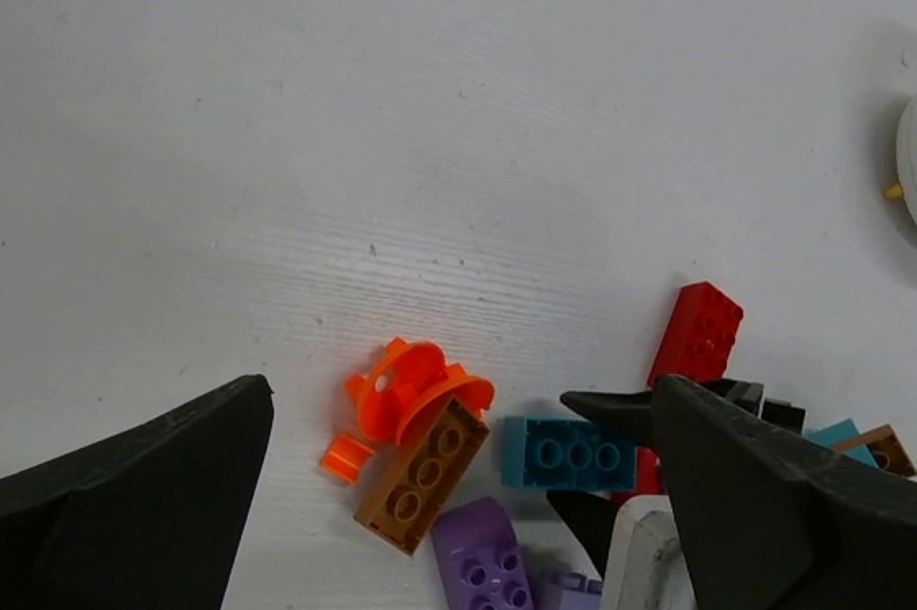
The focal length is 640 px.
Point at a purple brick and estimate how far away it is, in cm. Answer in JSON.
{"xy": [474, 540], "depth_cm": 27.2}
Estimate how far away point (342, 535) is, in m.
0.264
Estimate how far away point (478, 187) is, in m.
0.314
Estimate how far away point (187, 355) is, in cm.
24.7
